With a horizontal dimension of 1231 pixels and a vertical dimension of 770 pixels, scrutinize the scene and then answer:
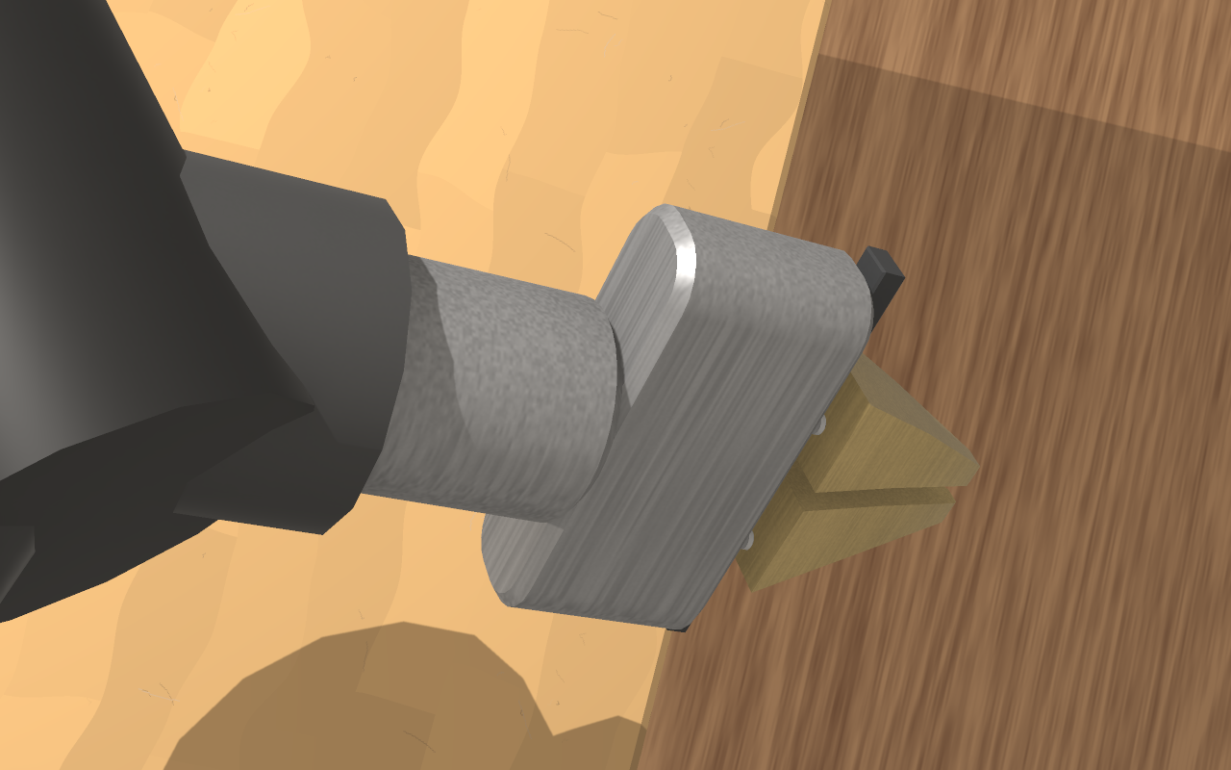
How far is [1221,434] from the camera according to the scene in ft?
4.65

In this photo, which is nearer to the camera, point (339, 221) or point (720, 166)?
point (339, 221)

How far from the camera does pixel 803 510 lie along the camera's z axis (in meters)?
0.40

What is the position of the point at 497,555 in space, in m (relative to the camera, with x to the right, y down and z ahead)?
(-0.026, 0.038, 0.400)

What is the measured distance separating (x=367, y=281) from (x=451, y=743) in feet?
0.69

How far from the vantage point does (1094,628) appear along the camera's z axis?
138.4 centimetres

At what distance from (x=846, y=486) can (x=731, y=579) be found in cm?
100.5

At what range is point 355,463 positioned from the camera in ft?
1.08

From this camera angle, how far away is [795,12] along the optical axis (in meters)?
0.55

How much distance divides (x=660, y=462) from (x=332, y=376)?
0.08 metres

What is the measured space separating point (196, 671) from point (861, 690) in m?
0.93

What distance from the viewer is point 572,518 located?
37.9 cm

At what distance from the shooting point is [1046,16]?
1.50 metres

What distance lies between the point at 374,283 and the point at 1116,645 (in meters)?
1.16

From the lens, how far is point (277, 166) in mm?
541

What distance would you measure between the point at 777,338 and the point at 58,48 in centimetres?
14.8

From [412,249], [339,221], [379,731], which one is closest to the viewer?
[339,221]

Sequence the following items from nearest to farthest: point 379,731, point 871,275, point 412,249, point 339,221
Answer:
point 339,221 → point 871,275 → point 379,731 → point 412,249

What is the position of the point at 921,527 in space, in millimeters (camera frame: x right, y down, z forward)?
(73, 34, 428)

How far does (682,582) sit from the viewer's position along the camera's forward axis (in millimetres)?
400

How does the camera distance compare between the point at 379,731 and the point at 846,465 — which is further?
the point at 379,731

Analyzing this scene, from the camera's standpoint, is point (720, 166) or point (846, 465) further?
point (720, 166)

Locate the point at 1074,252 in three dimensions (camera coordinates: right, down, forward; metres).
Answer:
(0.371, -0.107, 1.454)
